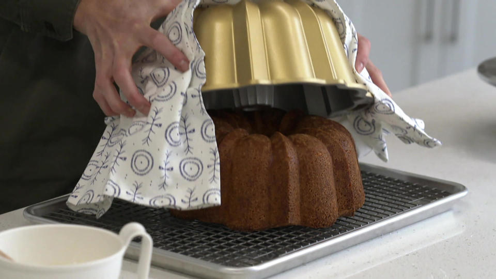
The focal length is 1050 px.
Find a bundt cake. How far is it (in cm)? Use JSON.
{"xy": [282, 172], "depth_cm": 132.7}
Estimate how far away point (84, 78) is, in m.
1.700
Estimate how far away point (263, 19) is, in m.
1.356
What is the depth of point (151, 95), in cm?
130.8
